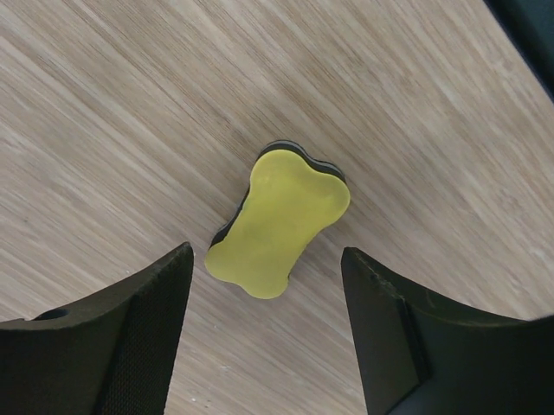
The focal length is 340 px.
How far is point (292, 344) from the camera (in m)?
0.202
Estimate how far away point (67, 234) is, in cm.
17.7
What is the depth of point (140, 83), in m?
0.134
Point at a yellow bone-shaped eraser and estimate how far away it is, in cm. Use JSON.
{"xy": [281, 220], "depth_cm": 13.4}
